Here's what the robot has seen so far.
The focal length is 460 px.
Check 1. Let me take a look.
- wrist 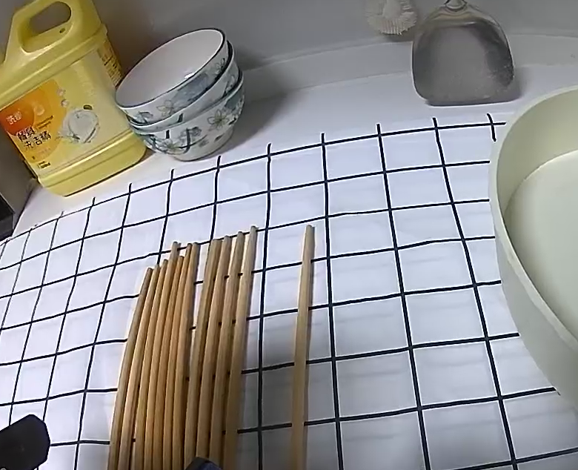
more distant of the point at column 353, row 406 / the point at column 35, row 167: The point at column 35, row 167
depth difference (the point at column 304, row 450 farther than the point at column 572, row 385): 2.4 inches
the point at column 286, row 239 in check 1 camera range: 13.5 inches
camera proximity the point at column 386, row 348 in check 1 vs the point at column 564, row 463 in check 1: The point at column 564, row 463 in check 1
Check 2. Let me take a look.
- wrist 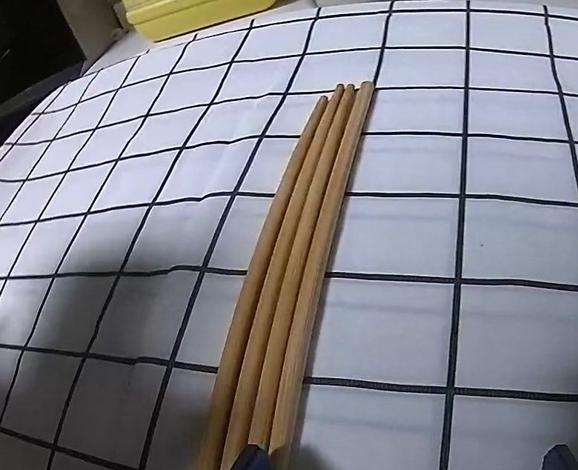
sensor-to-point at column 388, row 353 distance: 5.2 inches
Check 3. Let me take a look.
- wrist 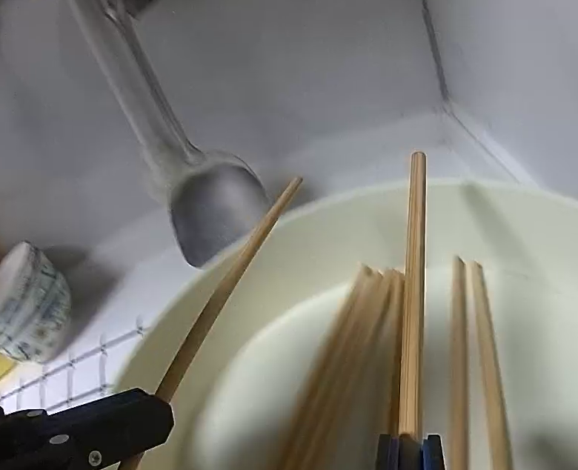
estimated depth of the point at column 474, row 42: 11.7 inches
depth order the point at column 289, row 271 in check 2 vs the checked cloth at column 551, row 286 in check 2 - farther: The point at column 289, row 271 in check 2
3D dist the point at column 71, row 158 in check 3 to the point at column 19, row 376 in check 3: 10.2 inches
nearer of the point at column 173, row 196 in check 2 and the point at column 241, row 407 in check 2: The point at column 241, row 407 in check 2
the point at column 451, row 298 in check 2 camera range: 5.5 inches
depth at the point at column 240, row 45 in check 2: 11.4 inches
